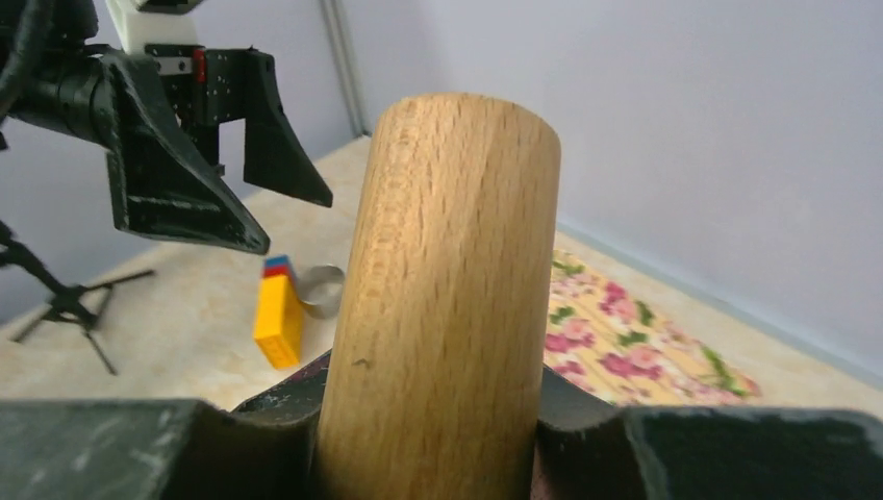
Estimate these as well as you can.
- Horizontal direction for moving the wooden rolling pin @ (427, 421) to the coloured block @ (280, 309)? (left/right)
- Left
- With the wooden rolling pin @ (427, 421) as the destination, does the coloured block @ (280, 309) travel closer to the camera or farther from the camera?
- Closer
